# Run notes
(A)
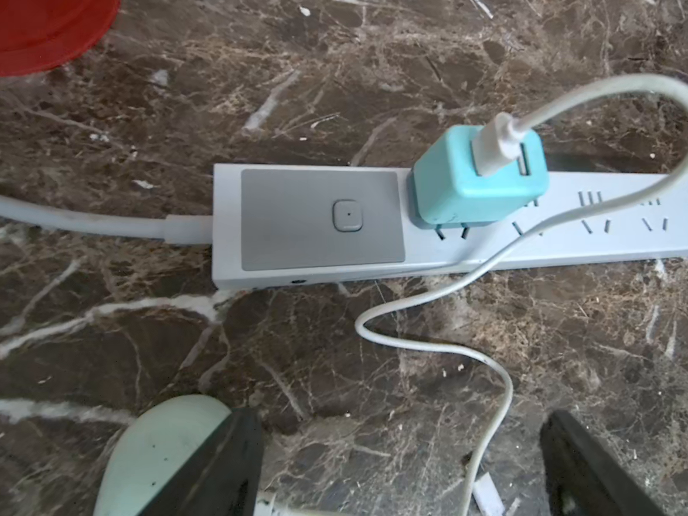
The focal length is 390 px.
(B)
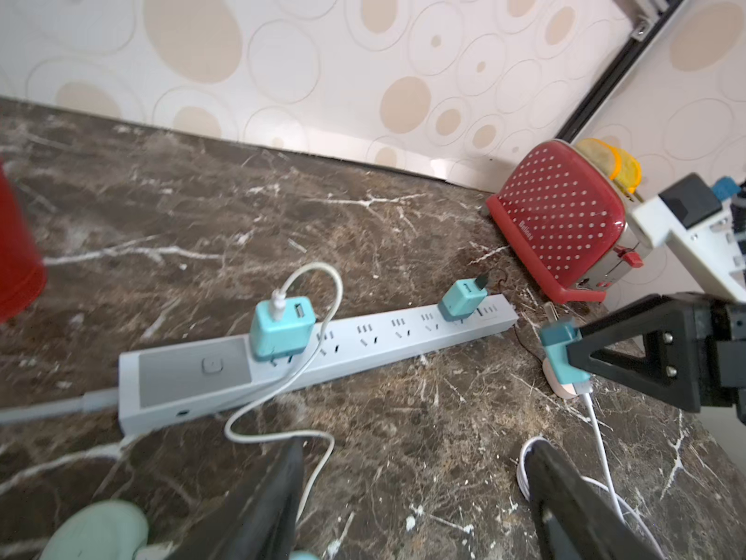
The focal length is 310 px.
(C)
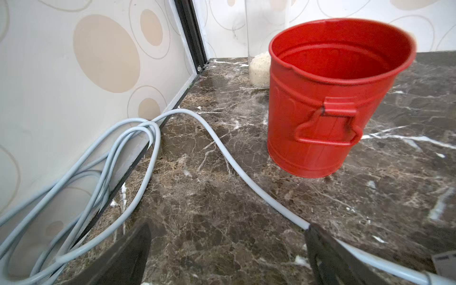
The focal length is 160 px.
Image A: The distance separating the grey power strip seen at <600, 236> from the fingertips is 15.6 centimeters.
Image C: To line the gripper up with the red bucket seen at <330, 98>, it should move 6.7 centimeters to the right and 6.5 centimeters up.
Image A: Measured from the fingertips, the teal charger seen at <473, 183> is 7.5 centimeters away.
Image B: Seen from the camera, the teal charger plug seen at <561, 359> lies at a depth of 25.4 centimeters.
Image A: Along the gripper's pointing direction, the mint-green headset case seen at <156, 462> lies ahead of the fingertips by 1.6 centimeters.
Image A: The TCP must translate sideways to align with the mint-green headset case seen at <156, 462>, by 7.7 centimeters to the left.
